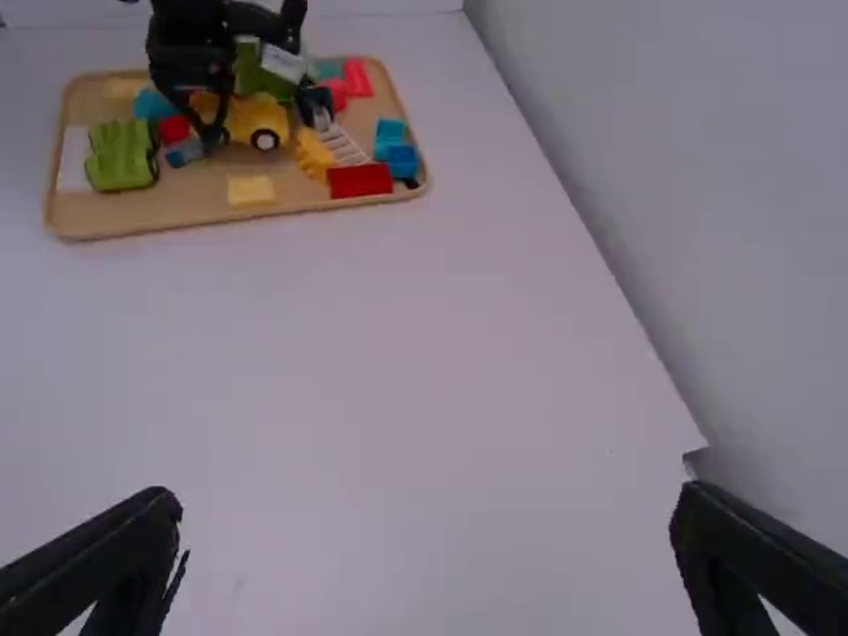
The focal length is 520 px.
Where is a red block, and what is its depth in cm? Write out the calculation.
Pixel: (366, 179)
Endpoints: (329, 183), (391, 177)
Apparent span = √((391 - 329)² + (183 - 177)²) = 62 px
True span ≈ 6.4 cm
Distance from the camera = focal length × true span / apparent span = 520 × 6.4 / 62 = 53.7 cm
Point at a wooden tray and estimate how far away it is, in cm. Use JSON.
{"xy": [190, 195], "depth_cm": 52.8}
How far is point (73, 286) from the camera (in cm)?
45.8
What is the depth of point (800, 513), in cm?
38.5
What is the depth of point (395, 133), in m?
0.583
